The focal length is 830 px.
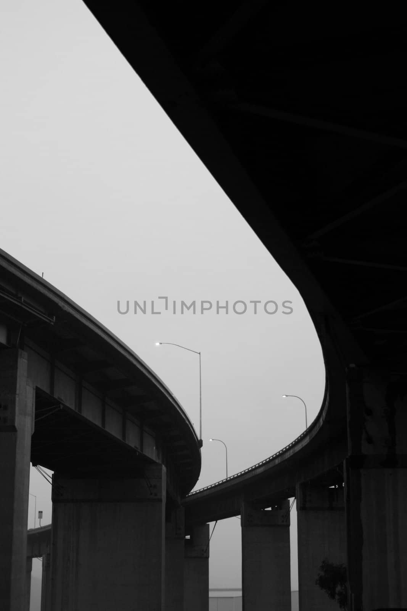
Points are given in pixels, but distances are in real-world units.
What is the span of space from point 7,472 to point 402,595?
11163 millimetres

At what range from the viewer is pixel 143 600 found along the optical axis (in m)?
46.7

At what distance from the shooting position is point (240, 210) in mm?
11477

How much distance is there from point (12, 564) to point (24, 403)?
4621mm

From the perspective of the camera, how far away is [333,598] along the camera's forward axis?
51.0 m

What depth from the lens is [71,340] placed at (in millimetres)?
30531

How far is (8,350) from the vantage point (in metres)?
25.2

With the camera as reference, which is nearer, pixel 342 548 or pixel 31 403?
pixel 31 403

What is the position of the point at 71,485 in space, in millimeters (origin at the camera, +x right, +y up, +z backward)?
(-7993, -10924, -50438)

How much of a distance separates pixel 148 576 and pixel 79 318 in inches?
935

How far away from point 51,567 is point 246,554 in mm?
27424

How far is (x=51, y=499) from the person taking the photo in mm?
50344

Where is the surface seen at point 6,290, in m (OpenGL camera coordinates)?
(-5.66, 0.43, -23.86)

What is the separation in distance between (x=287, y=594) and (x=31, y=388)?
51.0 meters

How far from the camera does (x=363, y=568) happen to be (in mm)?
18391

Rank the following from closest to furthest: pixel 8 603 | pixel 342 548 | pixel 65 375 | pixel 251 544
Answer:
pixel 8 603
pixel 65 375
pixel 342 548
pixel 251 544

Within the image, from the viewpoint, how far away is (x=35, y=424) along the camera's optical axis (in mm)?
35062

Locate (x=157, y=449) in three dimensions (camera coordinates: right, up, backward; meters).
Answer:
(-2.82, -8.81, -50.78)

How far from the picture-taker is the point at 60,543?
4869cm

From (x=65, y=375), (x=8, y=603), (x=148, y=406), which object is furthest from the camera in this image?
(x=148, y=406)

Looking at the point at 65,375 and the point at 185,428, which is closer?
the point at 65,375

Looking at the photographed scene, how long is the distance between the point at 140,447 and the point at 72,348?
50.4 ft
